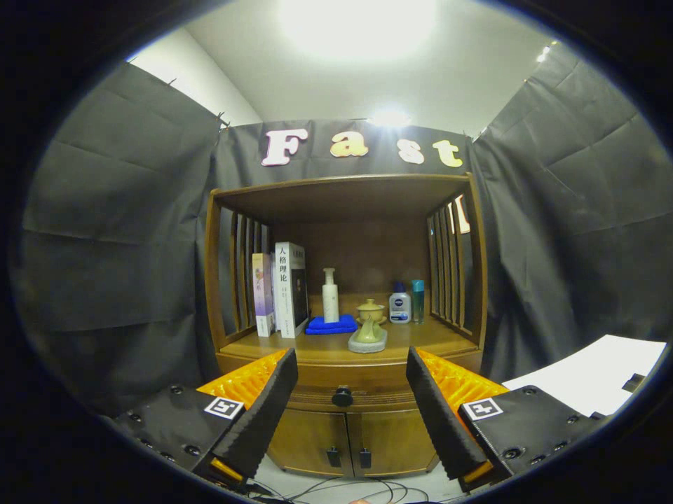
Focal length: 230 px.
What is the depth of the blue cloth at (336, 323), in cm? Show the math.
Real span ≈ 12.5 cm
Endpoints: (308, 326), (356, 322)
Span in the image = sqrt((356 - 308)^2 + (326 - 322)^2) = 48 px
Distance from the camera = focal length * real span / span in the image = 230 * 12.5 / 48 = 59.9 cm
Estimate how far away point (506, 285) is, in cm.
101.1
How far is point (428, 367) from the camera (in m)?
0.11
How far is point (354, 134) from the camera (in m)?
1.30
